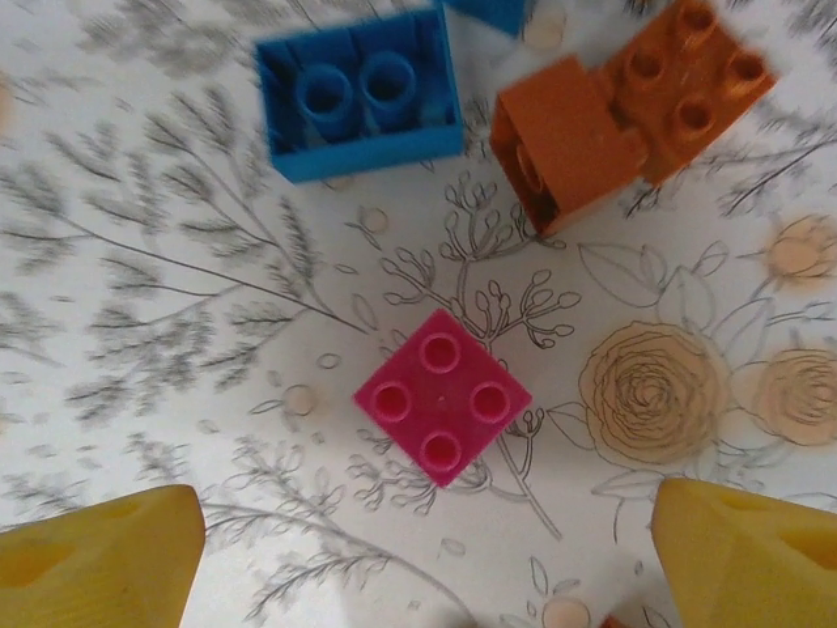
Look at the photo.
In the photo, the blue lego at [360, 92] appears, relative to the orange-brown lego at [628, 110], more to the left.
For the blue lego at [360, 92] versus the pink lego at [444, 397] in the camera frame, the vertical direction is up.
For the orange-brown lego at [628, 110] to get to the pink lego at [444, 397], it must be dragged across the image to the left.
